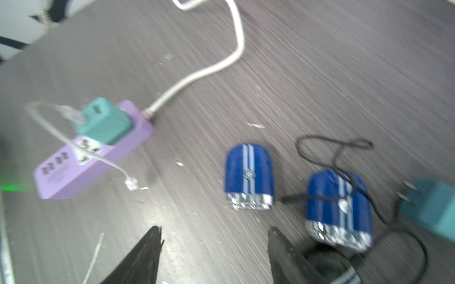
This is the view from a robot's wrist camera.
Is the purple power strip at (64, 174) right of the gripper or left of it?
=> left
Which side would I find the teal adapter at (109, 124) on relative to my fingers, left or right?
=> left
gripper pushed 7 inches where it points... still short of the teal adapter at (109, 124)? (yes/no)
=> no
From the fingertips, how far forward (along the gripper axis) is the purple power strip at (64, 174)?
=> ~10.4 centimetres
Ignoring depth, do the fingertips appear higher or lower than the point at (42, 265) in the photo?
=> higher
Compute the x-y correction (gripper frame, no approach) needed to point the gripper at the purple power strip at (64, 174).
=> 20.4 centimetres to the left and 3.8 centimetres down
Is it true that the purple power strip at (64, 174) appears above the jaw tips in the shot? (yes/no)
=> yes
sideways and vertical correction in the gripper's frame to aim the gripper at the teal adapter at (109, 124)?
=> 12.5 centimetres to the left and 2.5 centimetres up
